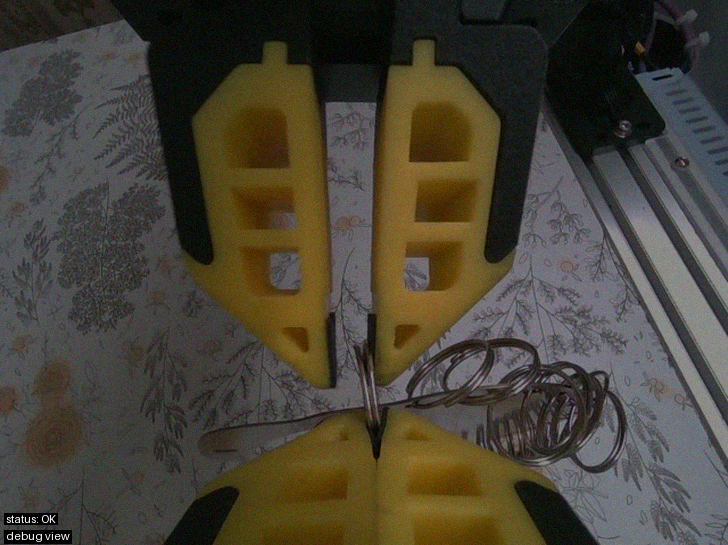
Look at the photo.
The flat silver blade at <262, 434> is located 0.232 meters from the end effector's fingertips.
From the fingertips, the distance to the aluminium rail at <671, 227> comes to 0.330 meters.
